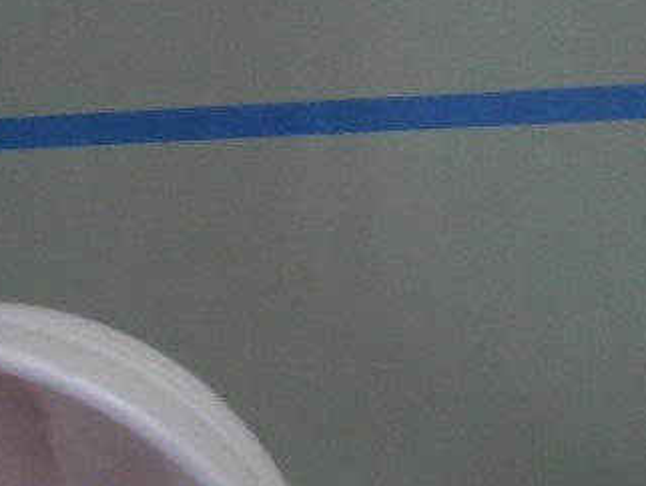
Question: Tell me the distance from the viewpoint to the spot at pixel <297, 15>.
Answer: 27.0 cm.

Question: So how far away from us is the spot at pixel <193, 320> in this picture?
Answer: 28.8 cm.

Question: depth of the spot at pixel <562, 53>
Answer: 27.0 cm.

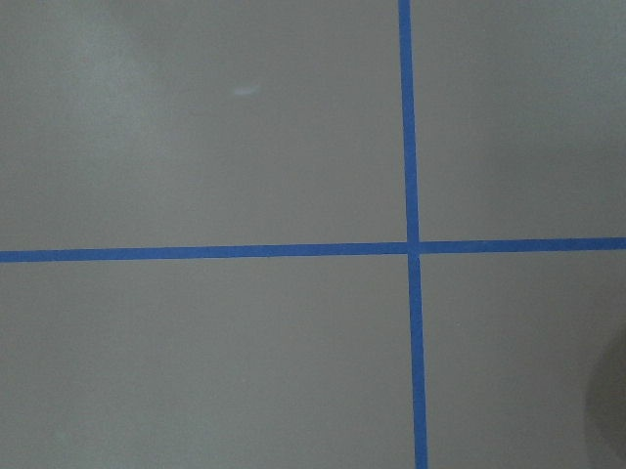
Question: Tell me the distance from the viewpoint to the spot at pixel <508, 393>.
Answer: 36.6 cm.

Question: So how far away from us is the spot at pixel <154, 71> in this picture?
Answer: 40.9 cm.

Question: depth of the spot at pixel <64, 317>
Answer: 39.9 cm.

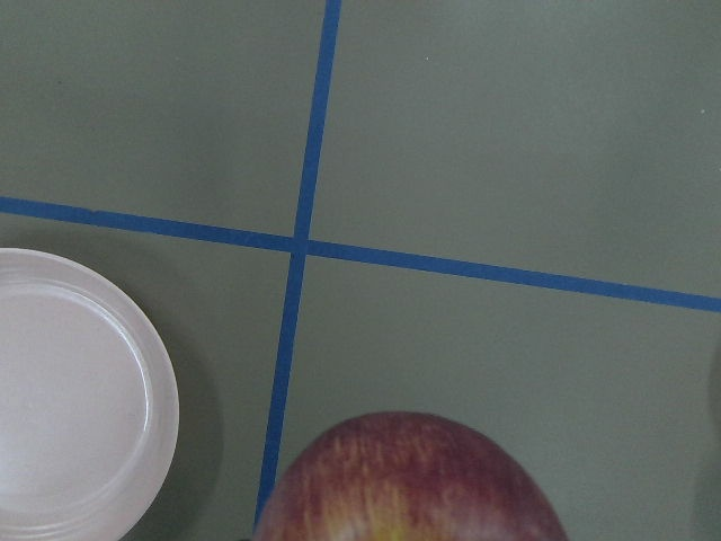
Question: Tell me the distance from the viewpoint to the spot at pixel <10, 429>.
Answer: 33.7 cm.

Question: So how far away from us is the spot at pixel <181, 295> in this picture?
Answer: 34.7 cm.

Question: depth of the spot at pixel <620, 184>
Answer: 36.8 cm.

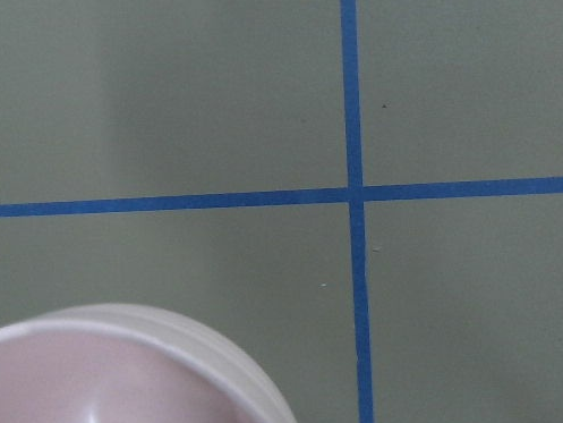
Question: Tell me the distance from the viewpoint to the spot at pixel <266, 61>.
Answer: 36.3 cm.

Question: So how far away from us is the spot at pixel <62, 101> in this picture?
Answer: 39.7 cm.

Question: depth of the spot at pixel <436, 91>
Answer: 34.2 cm.

